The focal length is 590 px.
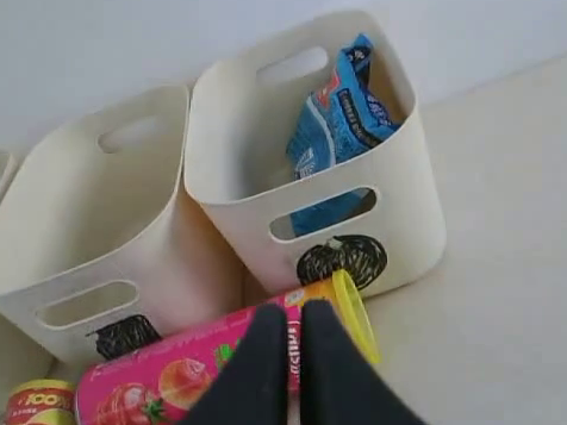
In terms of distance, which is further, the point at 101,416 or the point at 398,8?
the point at 398,8

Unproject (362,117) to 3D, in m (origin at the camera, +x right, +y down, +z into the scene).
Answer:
(0.064, -0.077, 0.471)

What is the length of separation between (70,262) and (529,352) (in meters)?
0.402

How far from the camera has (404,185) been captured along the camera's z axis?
1.312 feet

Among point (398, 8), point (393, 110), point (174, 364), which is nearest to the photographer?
point (174, 364)

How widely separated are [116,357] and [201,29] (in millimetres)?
303

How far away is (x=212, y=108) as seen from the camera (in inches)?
21.49

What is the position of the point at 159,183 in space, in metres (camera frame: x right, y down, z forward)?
(-0.136, -0.031, 0.642)

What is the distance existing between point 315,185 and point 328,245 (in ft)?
0.202

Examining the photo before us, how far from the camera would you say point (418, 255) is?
44.5cm

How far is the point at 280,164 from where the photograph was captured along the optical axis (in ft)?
2.066

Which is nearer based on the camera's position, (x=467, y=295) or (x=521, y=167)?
(x=467, y=295)

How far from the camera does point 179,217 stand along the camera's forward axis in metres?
0.431

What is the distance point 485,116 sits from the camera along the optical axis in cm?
57.3

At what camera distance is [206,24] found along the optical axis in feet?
1.795

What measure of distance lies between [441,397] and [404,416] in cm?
33.8

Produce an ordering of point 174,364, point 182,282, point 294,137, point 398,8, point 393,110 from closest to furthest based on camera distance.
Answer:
point 174,364, point 182,282, point 393,110, point 398,8, point 294,137

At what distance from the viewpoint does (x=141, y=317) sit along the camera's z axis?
1.467ft

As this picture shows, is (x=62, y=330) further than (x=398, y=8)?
No

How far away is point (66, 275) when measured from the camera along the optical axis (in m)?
0.405

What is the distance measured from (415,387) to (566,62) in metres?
0.377

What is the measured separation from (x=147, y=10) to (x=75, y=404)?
0.339 metres

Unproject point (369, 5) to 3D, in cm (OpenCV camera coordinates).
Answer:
(8.1, -19.5, 54.4)
